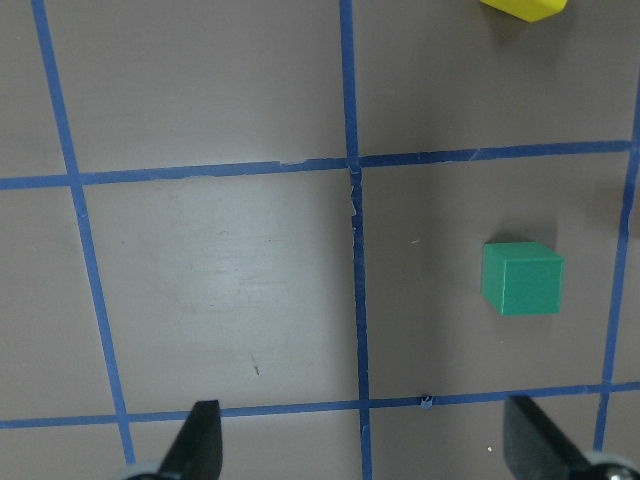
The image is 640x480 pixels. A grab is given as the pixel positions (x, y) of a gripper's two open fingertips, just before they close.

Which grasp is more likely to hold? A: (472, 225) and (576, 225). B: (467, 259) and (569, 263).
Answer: B

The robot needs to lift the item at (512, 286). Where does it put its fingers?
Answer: [[521, 229], [528, 317]]

